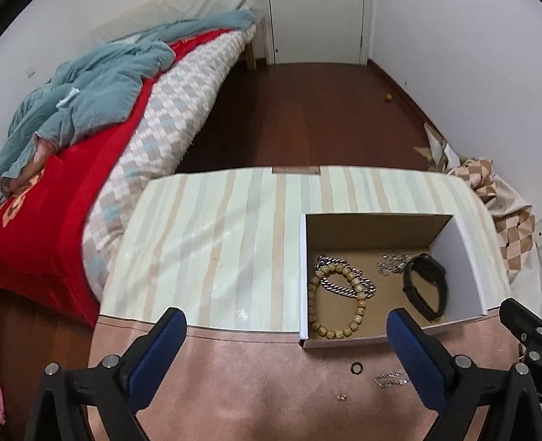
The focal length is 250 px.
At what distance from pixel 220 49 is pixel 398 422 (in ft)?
4.14

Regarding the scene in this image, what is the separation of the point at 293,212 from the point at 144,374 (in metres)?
0.27

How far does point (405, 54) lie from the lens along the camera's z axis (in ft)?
3.79

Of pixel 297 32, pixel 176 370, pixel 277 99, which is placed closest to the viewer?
pixel 176 370

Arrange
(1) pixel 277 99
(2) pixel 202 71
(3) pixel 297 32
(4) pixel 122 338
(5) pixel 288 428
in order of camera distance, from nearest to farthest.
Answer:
1. (5) pixel 288 428
2. (4) pixel 122 338
3. (2) pixel 202 71
4. (1) pixel 277 99
5. (3) pixel 297 32

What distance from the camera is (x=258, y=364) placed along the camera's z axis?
0.690 ft

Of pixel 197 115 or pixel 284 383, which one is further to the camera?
pixel 197 115

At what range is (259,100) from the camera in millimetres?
1414

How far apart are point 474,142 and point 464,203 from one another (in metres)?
0.80

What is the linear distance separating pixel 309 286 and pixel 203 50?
108.1 centimetres

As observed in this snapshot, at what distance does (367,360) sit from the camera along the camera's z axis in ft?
0.66

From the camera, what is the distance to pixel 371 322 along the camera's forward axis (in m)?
0.22

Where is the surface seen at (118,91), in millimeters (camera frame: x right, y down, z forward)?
(-390, -333, 466)

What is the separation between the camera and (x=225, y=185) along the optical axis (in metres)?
0.36

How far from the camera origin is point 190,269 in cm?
27.9

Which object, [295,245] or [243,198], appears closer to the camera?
[295,245]

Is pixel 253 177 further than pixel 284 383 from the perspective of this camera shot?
Yes

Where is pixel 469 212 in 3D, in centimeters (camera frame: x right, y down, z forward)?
(30.2, -1.8, 28.3)

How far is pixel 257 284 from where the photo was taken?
10.28 inches

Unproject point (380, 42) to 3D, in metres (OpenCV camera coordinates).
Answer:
(0.848, -1.471, 1.445)

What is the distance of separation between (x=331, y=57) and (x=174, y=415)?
241.1 cm

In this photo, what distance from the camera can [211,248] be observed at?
29.3 centimetres

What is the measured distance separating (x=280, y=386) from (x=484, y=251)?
12.67 inches
